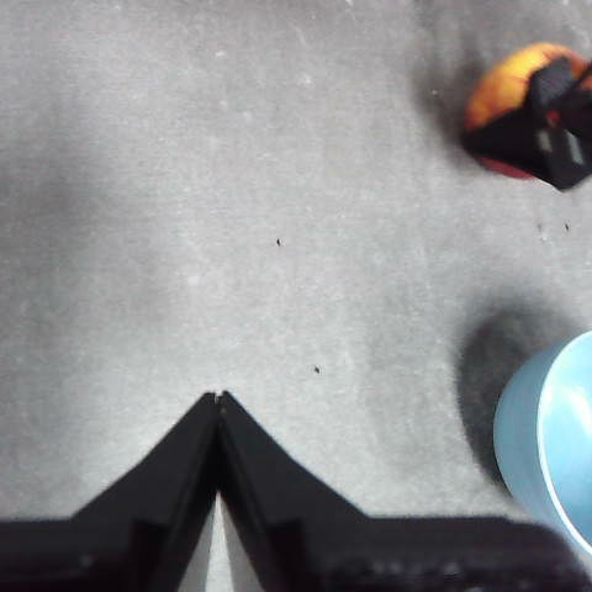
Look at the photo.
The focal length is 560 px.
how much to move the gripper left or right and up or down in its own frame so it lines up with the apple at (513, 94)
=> In gripper coordinates, pointing the fingers straight at the apple at (513, 94) calls for a shift of 16.7cm to the right and 6.7cm up.
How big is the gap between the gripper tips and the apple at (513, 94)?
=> The straight-line distance between the gripper tips and the apple at (513, 94) is 29.6cm.
